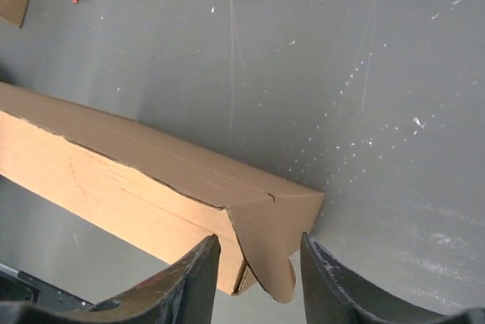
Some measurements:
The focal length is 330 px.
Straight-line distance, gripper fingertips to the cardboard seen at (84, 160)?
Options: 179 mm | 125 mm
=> 125 mm
